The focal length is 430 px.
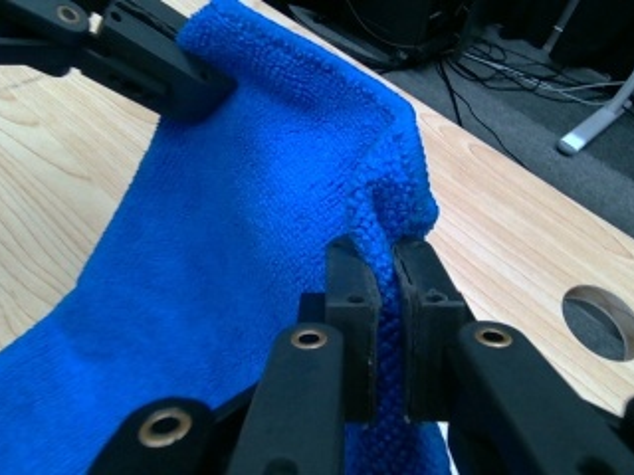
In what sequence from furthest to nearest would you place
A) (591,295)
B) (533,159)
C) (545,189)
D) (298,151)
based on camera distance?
(533,159)
(545,189)
(591,295)
(298,151)

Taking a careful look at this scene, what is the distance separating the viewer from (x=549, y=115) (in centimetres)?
153.8

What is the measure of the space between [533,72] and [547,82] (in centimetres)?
7.6

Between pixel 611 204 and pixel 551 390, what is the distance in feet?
4.970

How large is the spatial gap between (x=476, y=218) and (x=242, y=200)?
199 millimetres

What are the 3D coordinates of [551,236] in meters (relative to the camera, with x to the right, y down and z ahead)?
(0.159, -0.001, 0.282)

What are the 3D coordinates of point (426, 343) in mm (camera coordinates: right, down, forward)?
(20, 19, 75)

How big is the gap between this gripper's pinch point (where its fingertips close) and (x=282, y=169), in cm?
3.7

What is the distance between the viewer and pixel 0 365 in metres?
0.182

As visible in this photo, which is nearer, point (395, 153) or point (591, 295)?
point (395, 153)

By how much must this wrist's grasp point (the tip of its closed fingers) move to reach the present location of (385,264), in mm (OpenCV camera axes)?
(0, -3, -21)

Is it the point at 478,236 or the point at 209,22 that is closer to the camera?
the point at 209,22

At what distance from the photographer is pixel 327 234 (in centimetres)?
10.3

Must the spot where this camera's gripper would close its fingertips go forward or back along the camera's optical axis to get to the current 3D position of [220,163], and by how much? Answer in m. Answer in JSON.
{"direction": "forward", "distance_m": 0.023}

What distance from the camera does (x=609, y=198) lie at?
129.5cm

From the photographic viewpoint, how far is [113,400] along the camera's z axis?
16.6 centimetres

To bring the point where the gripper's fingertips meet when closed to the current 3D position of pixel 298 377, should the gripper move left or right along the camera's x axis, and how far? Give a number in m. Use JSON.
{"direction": "left", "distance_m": 0.017}

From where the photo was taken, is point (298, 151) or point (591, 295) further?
point (591, 295)

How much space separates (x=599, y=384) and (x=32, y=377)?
26.9 centimetres

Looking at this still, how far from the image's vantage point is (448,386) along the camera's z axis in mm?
73

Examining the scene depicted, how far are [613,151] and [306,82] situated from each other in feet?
5.646

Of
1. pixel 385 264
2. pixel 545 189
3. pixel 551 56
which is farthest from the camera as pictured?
pixel 551 56

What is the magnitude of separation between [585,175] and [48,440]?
1.566 m

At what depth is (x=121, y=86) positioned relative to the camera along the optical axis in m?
0.128

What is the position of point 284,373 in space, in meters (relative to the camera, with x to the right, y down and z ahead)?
(-0.005, 0.019, 0.062)

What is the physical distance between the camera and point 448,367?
0.236 ft

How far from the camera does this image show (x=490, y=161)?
1.060 feet
